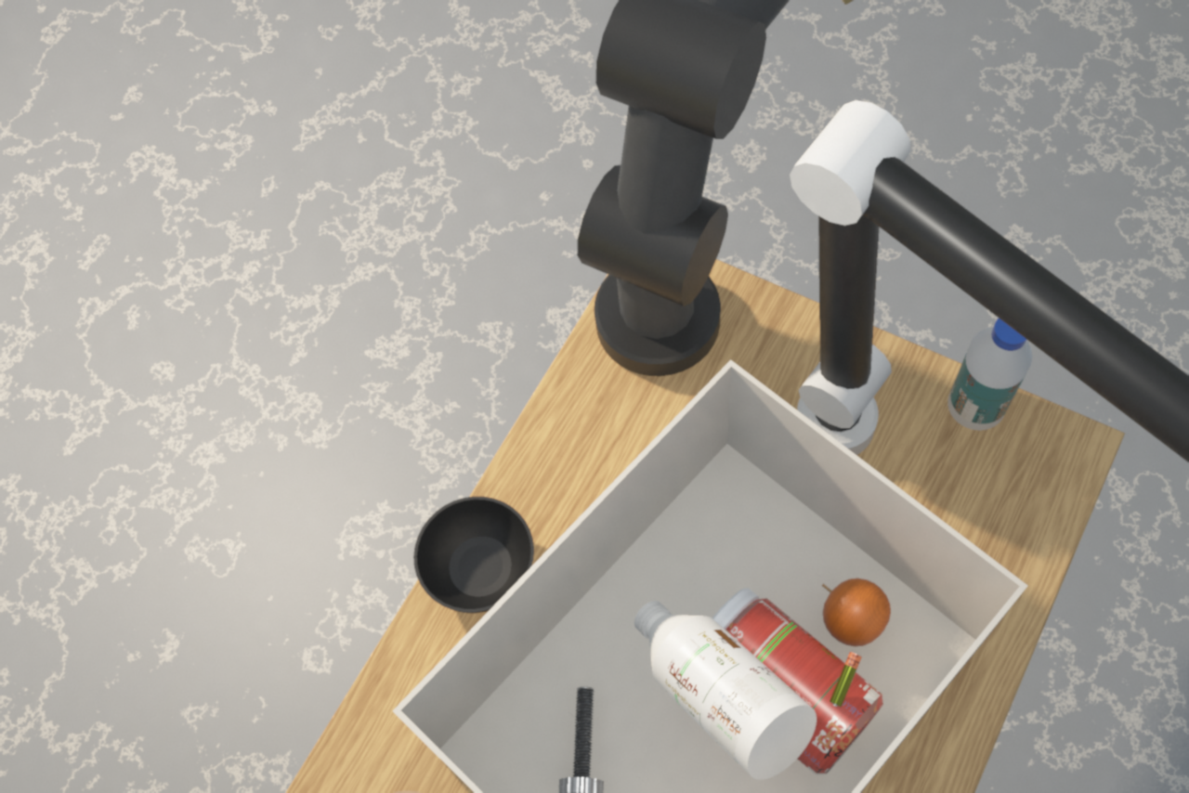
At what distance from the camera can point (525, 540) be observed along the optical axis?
118.7cm

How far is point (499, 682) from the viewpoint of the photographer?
114.6 cm

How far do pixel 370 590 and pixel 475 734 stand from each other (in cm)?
84.8

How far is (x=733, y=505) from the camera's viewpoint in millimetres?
1212

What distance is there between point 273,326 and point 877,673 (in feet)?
4.431

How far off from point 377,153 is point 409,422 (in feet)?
1.773

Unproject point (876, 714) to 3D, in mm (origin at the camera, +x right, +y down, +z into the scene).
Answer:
(247, 278, 1120)

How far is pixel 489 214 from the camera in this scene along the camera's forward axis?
223.1 cm

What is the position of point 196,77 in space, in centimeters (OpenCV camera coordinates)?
(-75.0, -60.1, 241.0)

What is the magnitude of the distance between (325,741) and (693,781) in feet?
1.083

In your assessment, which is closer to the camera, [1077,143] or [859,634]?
[859,634]

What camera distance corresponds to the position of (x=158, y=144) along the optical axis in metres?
2.348

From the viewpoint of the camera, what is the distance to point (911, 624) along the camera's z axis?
1152 mm

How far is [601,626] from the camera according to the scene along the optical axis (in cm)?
117.1

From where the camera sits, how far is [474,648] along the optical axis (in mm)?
1029

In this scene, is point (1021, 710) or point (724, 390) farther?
point (1021, 710)
